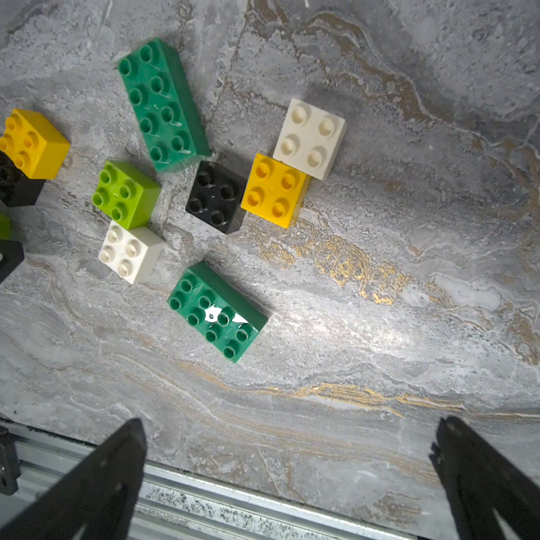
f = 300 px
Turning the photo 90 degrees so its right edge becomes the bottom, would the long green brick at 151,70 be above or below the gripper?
above
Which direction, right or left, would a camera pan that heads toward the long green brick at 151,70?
left
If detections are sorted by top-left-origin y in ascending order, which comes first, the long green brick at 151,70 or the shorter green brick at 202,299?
the long green brick
